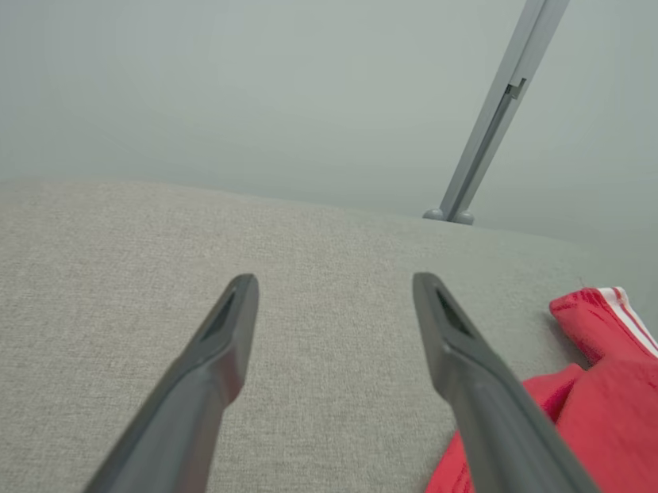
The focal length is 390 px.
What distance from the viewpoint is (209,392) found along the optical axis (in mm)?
72

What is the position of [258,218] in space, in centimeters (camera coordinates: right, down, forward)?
(-6.9, -2.7, 38.6)

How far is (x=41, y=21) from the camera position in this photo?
535 mm

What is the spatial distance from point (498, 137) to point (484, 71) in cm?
12.6

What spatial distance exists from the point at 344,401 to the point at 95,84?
0.607 metres

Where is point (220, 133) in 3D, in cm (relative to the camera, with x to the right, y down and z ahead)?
(-17.8, -18.5, 64.8)

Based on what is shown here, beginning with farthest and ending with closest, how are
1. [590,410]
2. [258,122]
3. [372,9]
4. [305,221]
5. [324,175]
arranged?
[324,175], [258,122], [372,9], [305,221], [590,410]

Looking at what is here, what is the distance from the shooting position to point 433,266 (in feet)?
1.194

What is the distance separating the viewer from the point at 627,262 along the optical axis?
0.470 meters

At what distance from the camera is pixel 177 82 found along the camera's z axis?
0.597 meters

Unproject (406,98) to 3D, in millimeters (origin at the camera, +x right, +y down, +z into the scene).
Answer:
(127, -242, 637)

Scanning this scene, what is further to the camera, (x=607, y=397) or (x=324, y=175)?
(x=324, y=175)

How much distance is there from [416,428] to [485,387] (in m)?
0.178

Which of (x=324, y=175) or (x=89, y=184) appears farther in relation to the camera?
(x=324, y=175)

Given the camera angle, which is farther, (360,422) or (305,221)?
(305,221)

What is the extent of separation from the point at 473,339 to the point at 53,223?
1.186 feet

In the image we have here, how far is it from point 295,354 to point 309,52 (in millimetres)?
492

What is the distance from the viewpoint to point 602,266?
1.446 feet

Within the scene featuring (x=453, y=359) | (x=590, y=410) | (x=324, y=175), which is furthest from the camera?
(x=324, y=175)

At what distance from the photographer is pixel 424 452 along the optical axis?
8.33 inches

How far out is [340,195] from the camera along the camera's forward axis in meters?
0.733

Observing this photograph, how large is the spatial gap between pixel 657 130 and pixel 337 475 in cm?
86.3

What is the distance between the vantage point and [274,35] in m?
0.569
